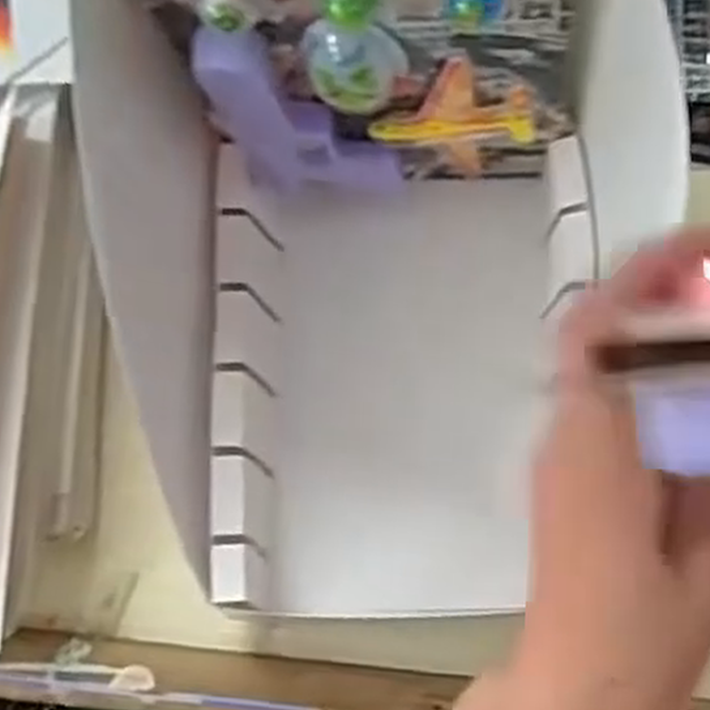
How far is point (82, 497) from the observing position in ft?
1.49

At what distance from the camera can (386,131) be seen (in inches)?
16.33

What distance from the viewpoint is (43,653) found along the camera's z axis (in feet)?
1.44

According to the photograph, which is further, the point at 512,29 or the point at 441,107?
the point at 441,107

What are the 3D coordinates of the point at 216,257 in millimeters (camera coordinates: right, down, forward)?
(-57, -41, 439)

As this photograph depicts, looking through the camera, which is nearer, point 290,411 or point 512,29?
point 512,29

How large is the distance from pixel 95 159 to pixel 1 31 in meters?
0.14

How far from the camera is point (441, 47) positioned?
0.37m

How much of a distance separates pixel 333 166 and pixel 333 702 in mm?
221

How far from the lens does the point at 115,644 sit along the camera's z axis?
1.434 ft

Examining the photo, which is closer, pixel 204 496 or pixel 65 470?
pixel 204 496

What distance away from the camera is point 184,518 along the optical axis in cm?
38.9

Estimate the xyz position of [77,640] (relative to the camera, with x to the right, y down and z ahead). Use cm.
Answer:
(-11.5, 11.9, 43.9)

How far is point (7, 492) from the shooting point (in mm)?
406

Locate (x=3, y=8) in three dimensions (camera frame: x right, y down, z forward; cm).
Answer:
(-14.8, -14.7, 45.8)

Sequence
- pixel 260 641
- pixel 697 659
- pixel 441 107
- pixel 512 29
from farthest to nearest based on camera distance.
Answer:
pixel 260 641
pixel 441 107
pixel 512 29
pixel 697 659

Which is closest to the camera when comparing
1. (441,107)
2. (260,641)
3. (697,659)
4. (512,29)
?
(697,659)

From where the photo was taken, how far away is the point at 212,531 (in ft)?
1.31

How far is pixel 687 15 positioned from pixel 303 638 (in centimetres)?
33.3

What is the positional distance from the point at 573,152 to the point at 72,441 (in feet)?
0.81

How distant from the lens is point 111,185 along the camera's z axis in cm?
36.0

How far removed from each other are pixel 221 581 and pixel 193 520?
2.5cm
